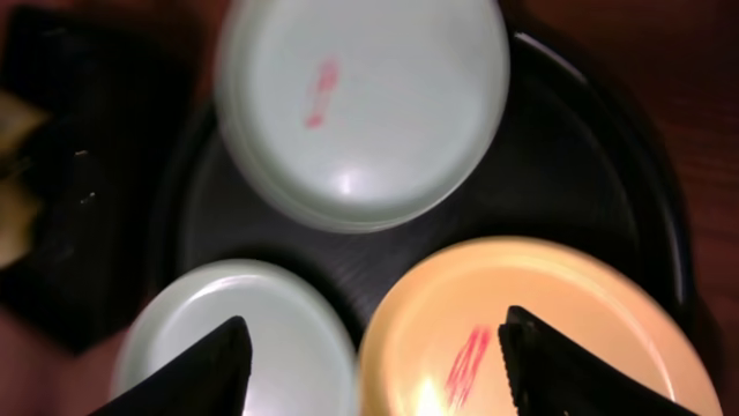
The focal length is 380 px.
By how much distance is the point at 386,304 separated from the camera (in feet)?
0.79

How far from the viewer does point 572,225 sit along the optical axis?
0.720ft

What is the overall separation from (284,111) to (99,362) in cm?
30.0

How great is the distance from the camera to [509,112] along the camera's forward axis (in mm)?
230

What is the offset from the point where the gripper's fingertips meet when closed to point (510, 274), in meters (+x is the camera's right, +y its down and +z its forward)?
(0.086, 0.006, 0.128)

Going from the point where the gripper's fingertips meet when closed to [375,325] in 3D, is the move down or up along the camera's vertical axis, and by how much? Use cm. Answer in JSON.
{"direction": "down", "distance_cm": 4.2}

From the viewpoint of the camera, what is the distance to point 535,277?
218mm

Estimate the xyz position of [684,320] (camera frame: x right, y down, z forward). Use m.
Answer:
(0.171, 0.061, 0.199)

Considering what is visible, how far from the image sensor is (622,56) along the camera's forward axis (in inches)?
8.39

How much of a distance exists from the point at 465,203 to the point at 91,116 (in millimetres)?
342

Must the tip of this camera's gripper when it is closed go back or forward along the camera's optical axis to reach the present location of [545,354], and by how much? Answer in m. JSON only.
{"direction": "back", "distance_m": 0.023}

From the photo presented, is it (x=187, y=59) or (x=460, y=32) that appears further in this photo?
(x=187, y=59)

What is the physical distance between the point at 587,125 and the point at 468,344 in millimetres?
149

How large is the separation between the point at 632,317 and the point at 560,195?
0.07m

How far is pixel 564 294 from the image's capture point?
0.21m

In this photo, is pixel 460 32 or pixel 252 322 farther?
pixel 252 322

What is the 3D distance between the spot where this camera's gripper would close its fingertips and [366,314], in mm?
171

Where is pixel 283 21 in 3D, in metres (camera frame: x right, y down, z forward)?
(-0.054, -0.120, 0.241)

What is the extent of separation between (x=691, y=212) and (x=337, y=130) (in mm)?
212

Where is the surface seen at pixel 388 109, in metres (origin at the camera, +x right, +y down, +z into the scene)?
(0.014, -0.062, 0.240)

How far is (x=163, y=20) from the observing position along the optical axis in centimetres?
31.6

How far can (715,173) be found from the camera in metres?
0.20

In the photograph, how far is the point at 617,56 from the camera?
0.702 ft
